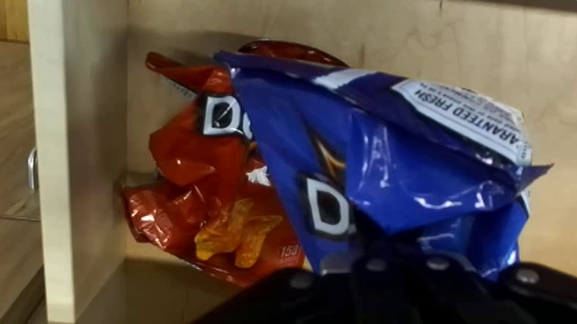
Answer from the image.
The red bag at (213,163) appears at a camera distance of 268 millimeters.
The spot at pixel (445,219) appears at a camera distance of 139 millimeters.
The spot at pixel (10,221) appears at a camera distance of 369 millimeters.
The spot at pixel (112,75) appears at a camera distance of 277 millimeters.
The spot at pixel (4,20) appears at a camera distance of 945 millimeters.
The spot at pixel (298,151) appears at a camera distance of 153 millimeters.
